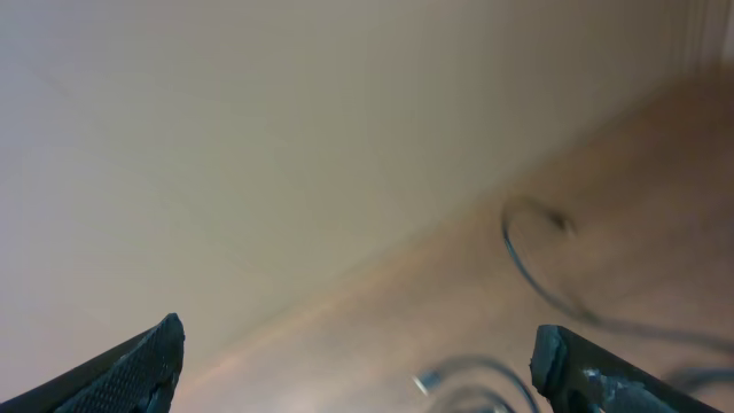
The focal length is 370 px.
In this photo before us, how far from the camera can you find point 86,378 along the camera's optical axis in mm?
64

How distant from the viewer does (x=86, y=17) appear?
0.344 m

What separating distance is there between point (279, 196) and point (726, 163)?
0.581 meters

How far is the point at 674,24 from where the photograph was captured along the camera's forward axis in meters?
0.520

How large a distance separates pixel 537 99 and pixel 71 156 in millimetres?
599

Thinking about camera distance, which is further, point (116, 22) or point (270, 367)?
point (270, 367)

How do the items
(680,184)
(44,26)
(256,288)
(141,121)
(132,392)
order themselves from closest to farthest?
1. (132,392)
2. (44,26)
3. (141,121)
4. (680,184)
5. (256,288)

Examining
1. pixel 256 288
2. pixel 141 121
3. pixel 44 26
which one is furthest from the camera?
pixel 256 288

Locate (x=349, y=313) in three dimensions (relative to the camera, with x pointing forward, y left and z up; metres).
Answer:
(0.603, 0.023, -0.176)

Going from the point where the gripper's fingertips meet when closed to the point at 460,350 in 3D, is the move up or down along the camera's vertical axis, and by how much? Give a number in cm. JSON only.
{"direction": "down", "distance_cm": 15.2}

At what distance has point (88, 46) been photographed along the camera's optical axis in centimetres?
35.8

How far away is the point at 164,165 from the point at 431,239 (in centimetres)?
40.8

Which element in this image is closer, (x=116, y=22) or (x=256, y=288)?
(x=116, y=22)

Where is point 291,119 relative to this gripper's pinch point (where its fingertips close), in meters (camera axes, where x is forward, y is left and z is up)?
(0.363, 0.088, 0.140)

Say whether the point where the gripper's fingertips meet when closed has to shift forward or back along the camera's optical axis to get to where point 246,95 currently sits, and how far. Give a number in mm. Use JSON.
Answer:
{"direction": "forward", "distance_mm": 331}

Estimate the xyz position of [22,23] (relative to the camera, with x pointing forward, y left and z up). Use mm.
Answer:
(335, 309, 165)

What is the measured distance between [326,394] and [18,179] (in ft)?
1.520

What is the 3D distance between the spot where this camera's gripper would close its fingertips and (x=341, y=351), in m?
0.506

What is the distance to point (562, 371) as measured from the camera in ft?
0.278

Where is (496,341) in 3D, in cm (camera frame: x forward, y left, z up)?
(46.4, -16.6, -17.0)

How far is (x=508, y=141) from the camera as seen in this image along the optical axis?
0.566 m

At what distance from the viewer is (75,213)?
455mm

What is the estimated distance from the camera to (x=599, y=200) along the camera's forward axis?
20.47 inches

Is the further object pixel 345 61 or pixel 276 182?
pixel 276 182

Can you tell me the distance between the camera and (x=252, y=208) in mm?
517

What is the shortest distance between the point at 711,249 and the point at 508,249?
22.0 centimetres

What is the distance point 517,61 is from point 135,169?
1.649 feet
